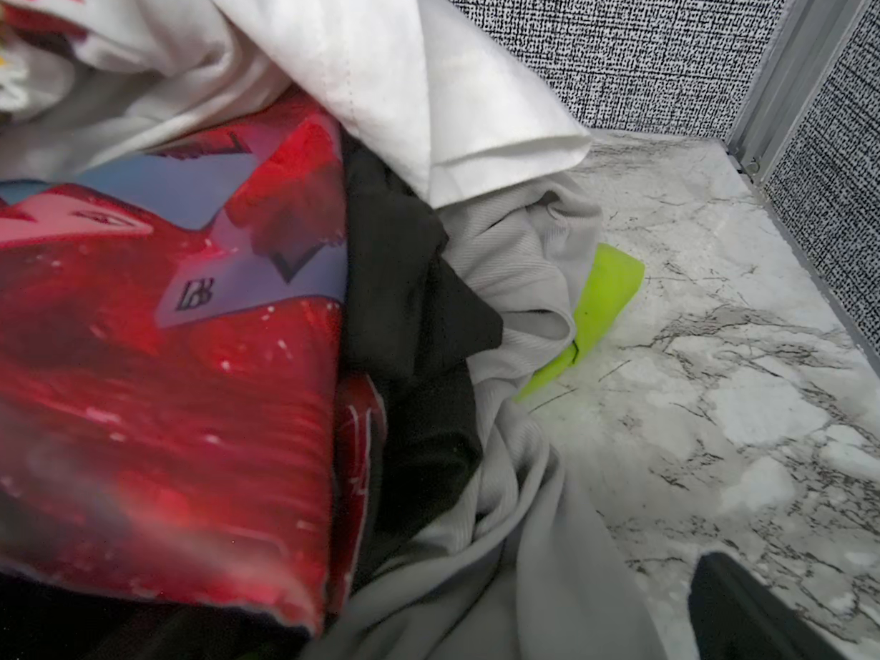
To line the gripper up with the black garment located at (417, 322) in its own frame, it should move 1.0 centimeters to the left and 3.3 centimeters up.
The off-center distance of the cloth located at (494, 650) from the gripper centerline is 0.7 centimeters to the right.
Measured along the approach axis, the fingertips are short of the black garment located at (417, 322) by 4.0 centimeters.
